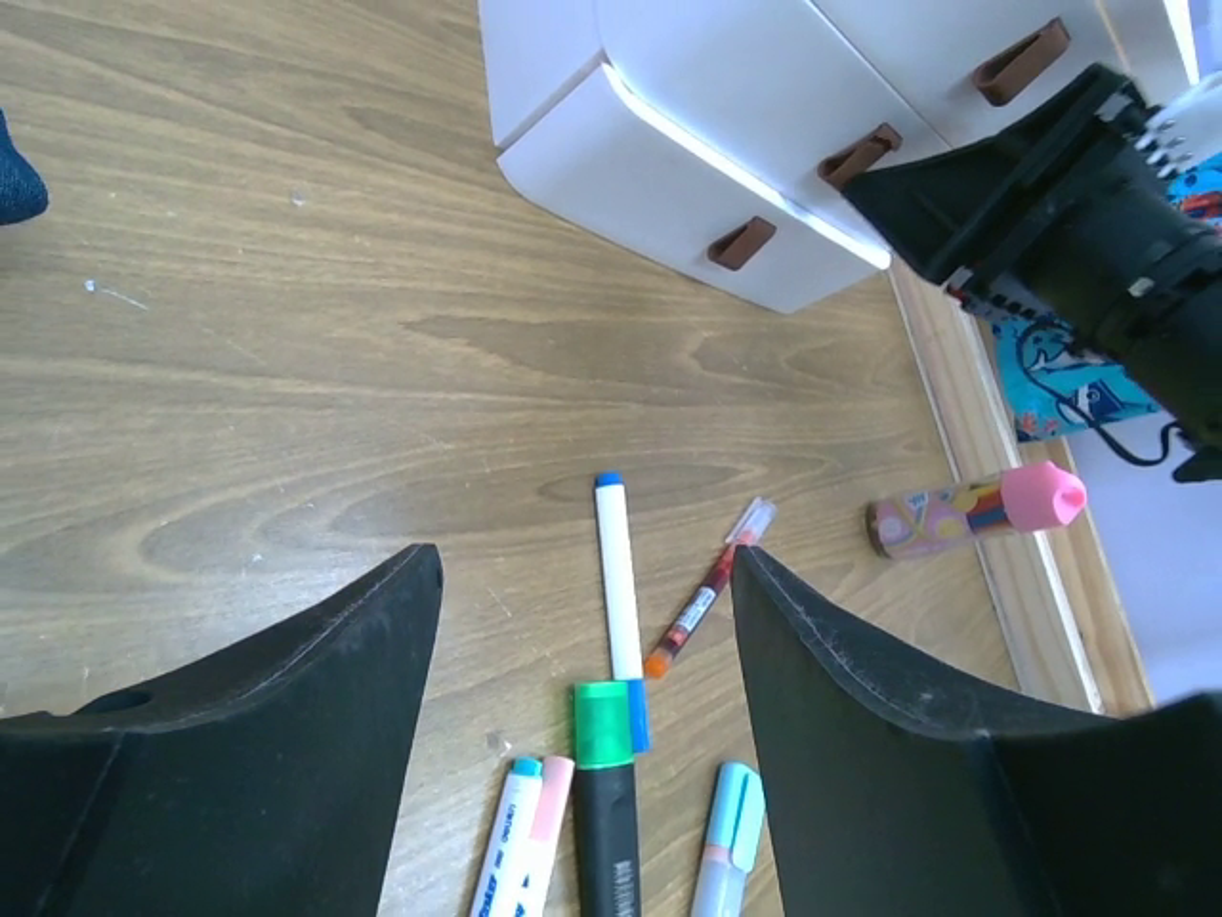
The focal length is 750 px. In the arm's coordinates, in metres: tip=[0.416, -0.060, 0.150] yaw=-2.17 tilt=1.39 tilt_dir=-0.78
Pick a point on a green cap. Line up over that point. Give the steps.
Green cap: pixel (600, 702)
Where the gripper would land: (307, 657)
Error right in the picture ≈ 0.114 m
Error up in the picture ≈ -0.003 m
Picture right, in the arm's axes = (cos(yaw), sin(yaw)) = (cos(-2.17), sin(-2.17)) = (-0.564, -0.826)
Picture up, in the arm's axes = (-sin(yaw), cos(yaw)) = (0.826, -0.564)
Move = error right * picture right + error up * picture up = 0.114 * (-0.564, -0.826) + (-0.003) * (0.826, -0.564) = (-0.067, -0.092) m
New position = tip + move = (0.416, -0.060) + (-0.067, -0.092) = (0.349, -0.152) m
Distance to move = sqrt((-0.067)^2 + (-0.092)^2) = 0.114 m
Lined up before moving (within 0.02 m)? 0.114 >= 0.02, so no
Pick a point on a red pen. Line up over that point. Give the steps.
Red pen: pixel (757, 516)
Where the gripper would land: (307, 657)
Error right in the picture ≈ 0.238 m
Error up in the picture ≈ 0.111 m
Picture right, in the arm's axes = (cos(yaw), sin(yaw)) = (cos(-2.17), sin(-2.17)) = (-0.564, -0.826)
Picture up, in the arm's axes = (-sin(yaw), cos(yaw)) = (0.826, -0.564)
Move = error right * picture right + error up * picture up = 0.238 * (-0.564, -0.826) + 0.111 * (0.826, -0.564) = (-0.043, -0.259) m
New position = tip + move = (0.416, -0.060) + (-0.043, -0.259) = (0.373, -0.319) m
Distance to move = sqrt((-0.043)^2 + (-0.259)^2) = 0.263 m
Lined up before moving (within 0.02 m)? 0.263 >= 0.02, so no
